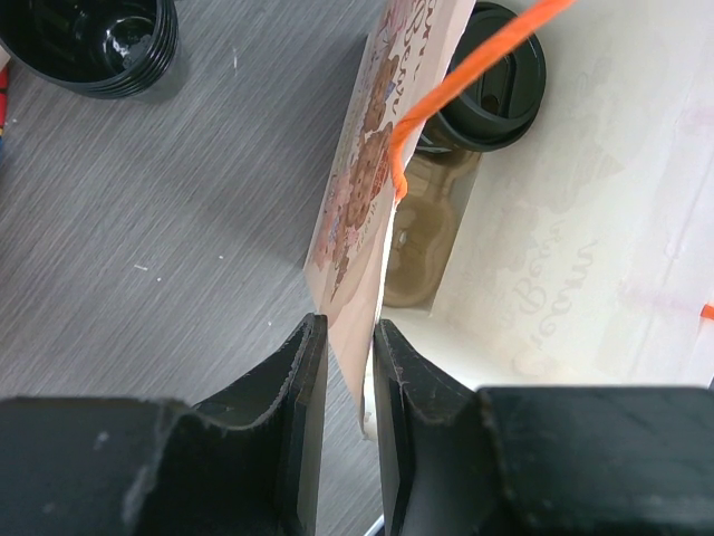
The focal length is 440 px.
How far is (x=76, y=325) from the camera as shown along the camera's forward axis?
1.226 feet

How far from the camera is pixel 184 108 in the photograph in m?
0.35

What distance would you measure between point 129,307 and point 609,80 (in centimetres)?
38.7

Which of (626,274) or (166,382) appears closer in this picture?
(626,274)

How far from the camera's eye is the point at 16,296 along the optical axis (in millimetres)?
362

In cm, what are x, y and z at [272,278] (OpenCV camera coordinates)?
(-7.6, 0.7, 39.1)

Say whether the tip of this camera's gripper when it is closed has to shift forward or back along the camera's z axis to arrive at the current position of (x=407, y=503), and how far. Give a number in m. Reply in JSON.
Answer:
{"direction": "back", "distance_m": 0.083}

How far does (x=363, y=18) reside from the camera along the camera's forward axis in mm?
362

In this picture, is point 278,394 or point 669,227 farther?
point 669,227

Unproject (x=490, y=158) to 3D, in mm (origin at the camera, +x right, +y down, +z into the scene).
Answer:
(102, -86, 337)

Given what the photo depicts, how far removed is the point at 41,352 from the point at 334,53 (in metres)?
0.36

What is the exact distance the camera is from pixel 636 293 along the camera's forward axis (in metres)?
0.19

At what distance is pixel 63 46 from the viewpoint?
277 mm

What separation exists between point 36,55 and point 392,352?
0.898 feet

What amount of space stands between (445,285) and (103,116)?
30.6cm

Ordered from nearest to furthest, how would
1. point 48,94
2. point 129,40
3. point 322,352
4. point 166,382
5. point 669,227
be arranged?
point 322,352 < point 669,227 < point 129,40 < point 48,94 < point 166,382

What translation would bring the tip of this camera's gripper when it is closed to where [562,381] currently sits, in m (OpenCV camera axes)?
(0.102, 0.035, 0.061)

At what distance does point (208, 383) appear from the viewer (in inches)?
15.76

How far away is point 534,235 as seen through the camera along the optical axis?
265 mm

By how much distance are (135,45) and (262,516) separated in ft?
1.17

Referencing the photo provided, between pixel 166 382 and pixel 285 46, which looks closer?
pixel 285 46

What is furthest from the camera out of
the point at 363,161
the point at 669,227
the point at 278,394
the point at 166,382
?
the point at 166,382

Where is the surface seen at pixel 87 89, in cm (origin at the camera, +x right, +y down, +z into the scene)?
(-14.7, -9.8, 23.6)

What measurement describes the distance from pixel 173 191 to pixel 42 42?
0.13 metres

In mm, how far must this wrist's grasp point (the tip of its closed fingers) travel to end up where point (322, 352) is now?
27

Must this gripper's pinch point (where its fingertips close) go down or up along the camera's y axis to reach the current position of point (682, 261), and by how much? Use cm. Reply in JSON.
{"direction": "up", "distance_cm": 2.2}

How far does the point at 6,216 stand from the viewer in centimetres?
35.0
